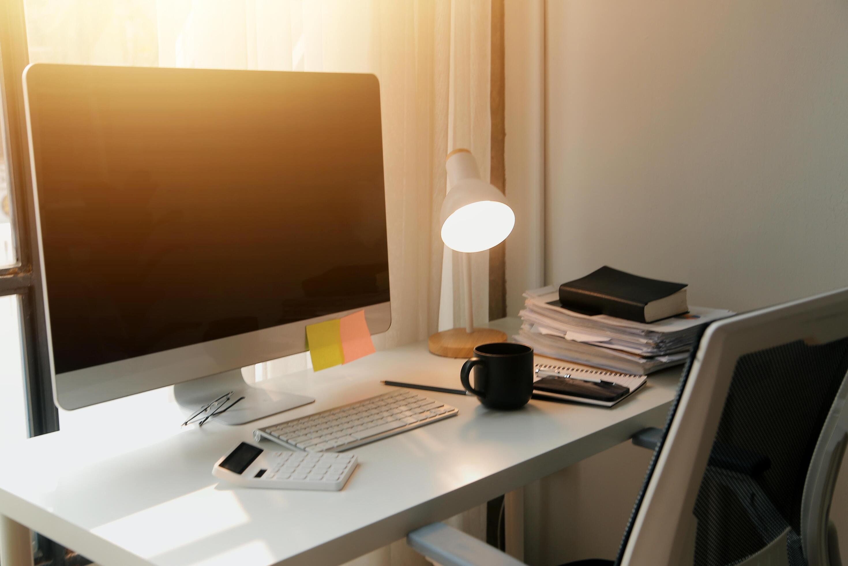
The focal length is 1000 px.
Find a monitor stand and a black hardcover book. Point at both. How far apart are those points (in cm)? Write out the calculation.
Monitor stand: at (238, 388), depth ≈ 142.8 cm
Black hardcover book: at (624, 296), depth ≈ 153.5 cm
Gap across the image ≈ 58.5 cm
Depth gap = 153.5 − 142.8 = 10.7 cm
Total distance = √(gap across the image² + depth gap²) = √(58.5² + 10.7²) = 59.5 cm
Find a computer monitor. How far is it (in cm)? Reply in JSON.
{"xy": [202, 221], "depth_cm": 129.4}
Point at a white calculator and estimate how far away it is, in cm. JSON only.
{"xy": [285, 469], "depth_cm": 117.1}
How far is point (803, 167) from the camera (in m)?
1.584
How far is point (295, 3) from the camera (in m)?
1.639
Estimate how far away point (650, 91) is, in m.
1.770
